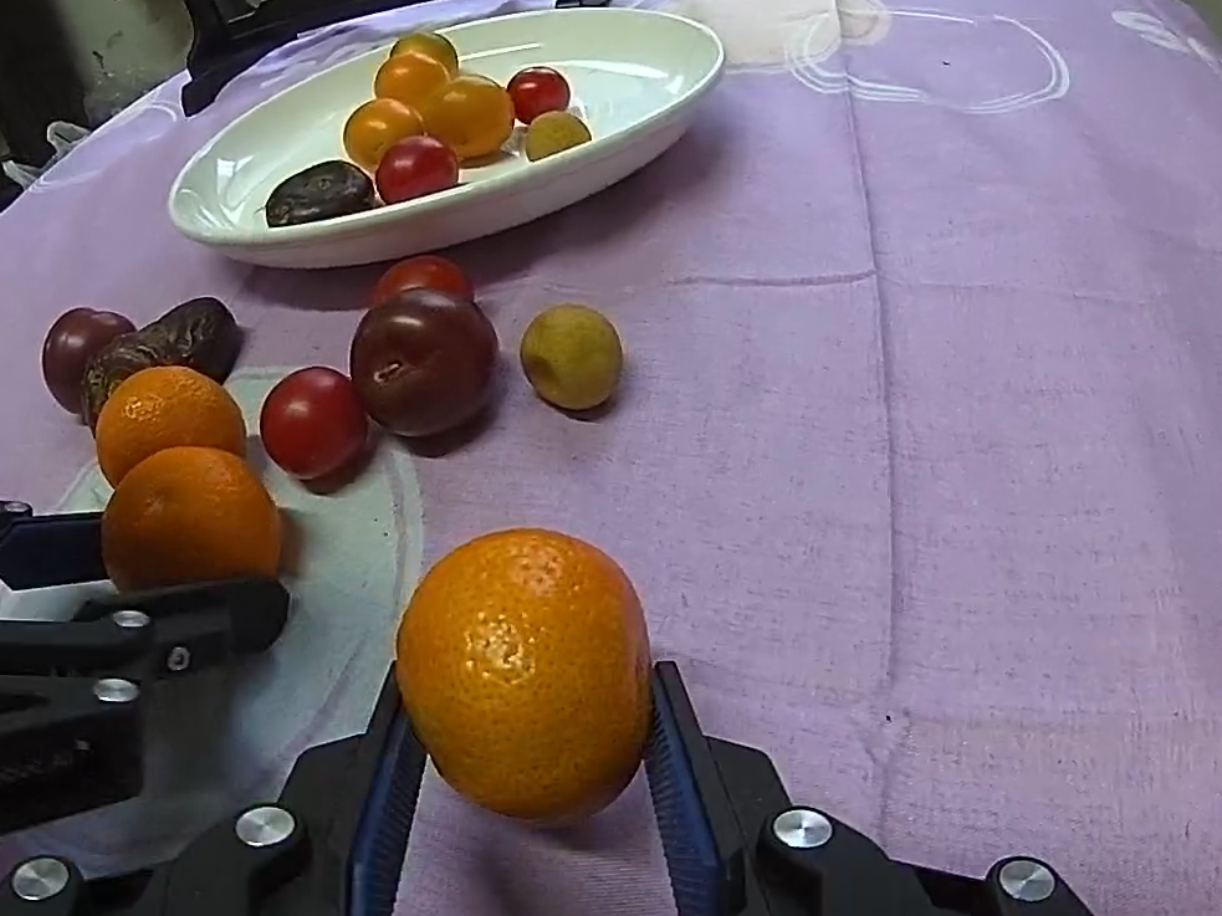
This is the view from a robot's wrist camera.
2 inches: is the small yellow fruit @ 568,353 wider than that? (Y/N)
N

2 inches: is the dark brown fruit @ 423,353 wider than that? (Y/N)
N

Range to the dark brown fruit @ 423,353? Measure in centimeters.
18.4 centimeters

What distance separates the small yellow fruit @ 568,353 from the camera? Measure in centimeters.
18.7 centimeters

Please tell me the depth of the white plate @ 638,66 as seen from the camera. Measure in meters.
0.331 meters

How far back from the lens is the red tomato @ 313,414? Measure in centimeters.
19.2 centimeters

